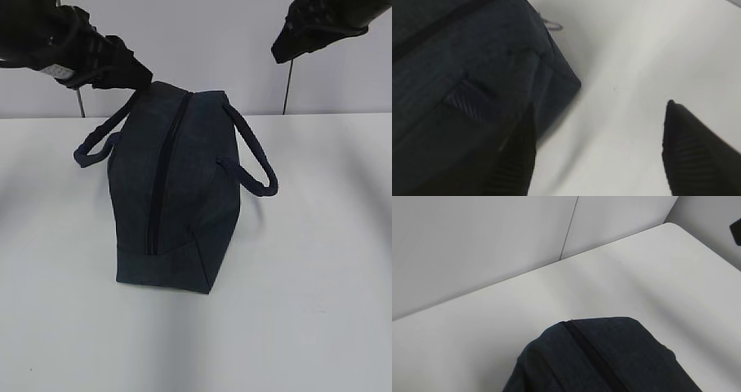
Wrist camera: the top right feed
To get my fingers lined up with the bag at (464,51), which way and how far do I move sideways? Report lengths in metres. Best guess: 0.086m to the left.
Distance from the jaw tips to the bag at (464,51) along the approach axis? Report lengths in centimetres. Still 9.5cm.
